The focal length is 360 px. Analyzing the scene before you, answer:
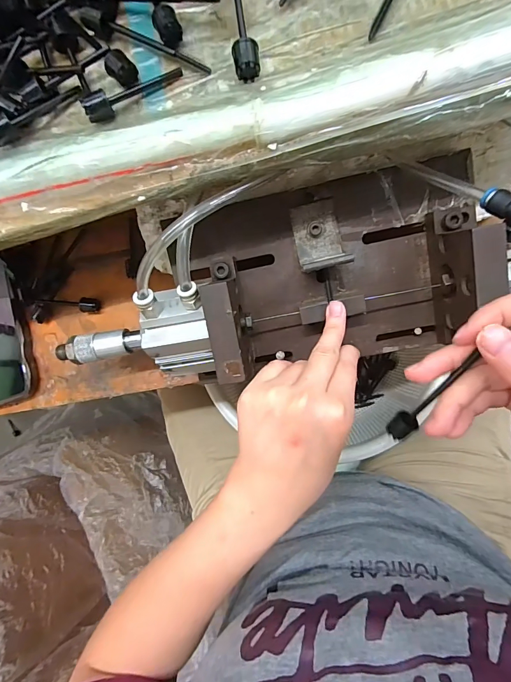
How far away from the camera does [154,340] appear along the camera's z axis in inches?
10.30

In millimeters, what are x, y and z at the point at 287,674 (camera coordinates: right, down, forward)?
(17, 175, 188)

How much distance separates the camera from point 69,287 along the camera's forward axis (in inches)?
14.57

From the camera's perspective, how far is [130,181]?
21.6 cm

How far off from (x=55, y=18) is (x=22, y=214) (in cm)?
12.3

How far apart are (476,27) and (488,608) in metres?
0.317

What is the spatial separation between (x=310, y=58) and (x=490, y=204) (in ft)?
0.460

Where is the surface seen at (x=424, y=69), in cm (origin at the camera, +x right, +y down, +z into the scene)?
(8.8, -14.2, 18.7)

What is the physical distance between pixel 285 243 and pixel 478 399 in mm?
178

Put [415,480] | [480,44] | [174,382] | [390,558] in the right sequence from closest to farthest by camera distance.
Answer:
1. [480,44]
2. [390,558]
3. [174,382]
4. [415,480]

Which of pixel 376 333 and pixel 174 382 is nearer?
pixel 376 333

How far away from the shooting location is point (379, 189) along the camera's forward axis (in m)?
0.280

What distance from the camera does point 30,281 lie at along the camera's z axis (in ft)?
1.194

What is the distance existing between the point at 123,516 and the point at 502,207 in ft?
2.304

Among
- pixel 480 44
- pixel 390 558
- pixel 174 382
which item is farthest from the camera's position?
pixel 174 382

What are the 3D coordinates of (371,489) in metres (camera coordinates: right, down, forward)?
(0.118, 0.152, 0.363)

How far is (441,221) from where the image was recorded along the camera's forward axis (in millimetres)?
264

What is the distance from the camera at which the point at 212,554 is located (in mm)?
235

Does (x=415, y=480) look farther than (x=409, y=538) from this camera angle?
Yes

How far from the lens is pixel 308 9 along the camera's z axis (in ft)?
0.704

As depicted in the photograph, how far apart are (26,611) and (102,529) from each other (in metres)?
0.252

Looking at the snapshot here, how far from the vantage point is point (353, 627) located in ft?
0.661

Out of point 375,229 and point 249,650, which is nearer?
point 249,650
